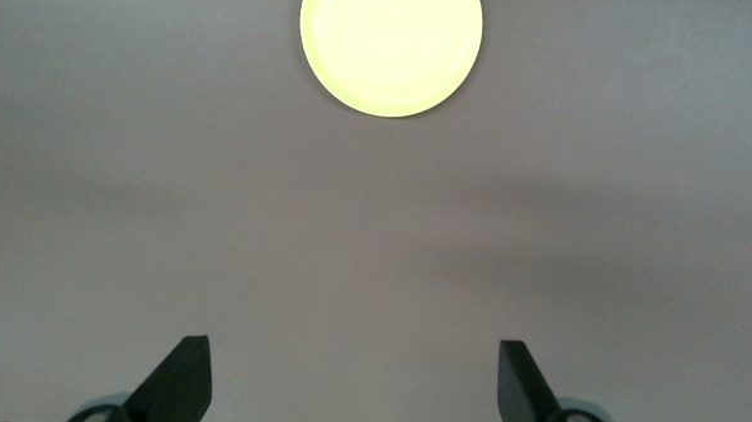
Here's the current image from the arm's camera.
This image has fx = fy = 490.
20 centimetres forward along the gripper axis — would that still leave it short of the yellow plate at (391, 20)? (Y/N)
Y

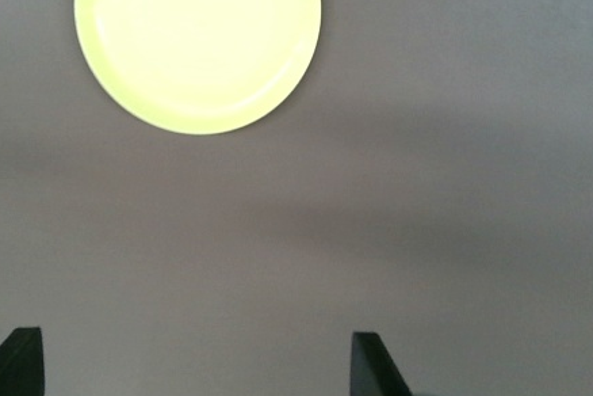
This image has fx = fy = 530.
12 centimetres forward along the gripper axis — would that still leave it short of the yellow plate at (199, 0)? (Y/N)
Y

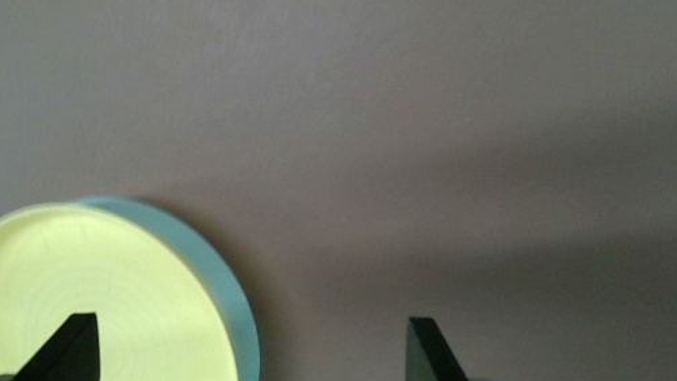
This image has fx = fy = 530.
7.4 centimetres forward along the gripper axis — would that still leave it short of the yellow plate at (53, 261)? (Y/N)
Y

